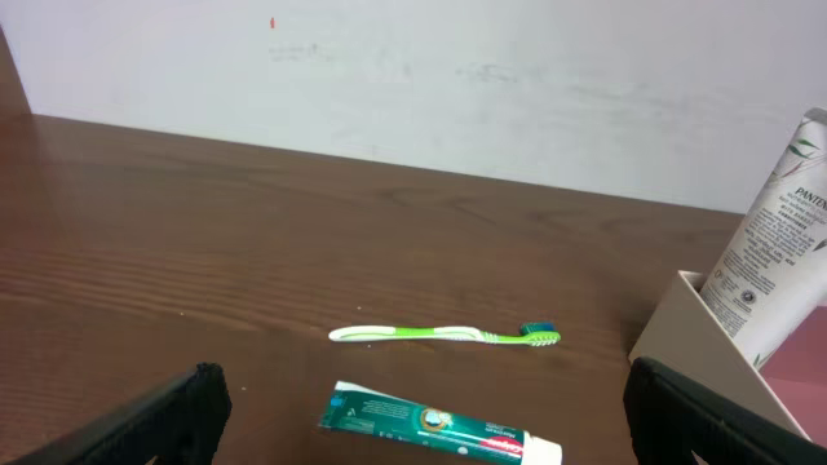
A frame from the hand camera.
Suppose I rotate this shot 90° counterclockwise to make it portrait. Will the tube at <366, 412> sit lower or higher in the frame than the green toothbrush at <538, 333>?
lower
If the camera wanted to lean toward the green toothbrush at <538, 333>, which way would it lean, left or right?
right
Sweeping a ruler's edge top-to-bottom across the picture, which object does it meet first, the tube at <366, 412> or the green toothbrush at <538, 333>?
the green toothbrush
